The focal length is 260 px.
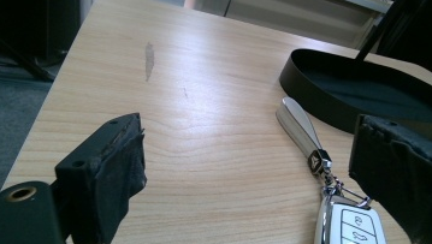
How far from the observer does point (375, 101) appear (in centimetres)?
37.0

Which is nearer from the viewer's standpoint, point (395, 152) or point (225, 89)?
point (395, 152)

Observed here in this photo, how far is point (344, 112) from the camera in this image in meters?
0.27

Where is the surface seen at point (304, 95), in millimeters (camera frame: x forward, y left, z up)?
(284, -98, 29)

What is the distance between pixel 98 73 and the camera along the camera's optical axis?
0.750 feet

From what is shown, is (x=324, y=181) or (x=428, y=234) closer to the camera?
(x=428, y=234)

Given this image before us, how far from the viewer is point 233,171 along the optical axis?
0.597ft

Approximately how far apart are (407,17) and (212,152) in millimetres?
1675

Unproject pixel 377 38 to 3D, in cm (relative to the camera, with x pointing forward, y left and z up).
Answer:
(36.6, -23.0, 12.0)

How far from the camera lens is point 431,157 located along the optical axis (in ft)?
0.22

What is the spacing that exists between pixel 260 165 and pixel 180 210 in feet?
0.24

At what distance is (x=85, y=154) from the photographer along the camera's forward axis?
0.07 metres

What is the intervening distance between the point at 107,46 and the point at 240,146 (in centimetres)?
17.8

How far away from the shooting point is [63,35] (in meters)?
1.25

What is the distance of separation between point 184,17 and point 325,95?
27.2 cm

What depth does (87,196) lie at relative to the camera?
6.6cm
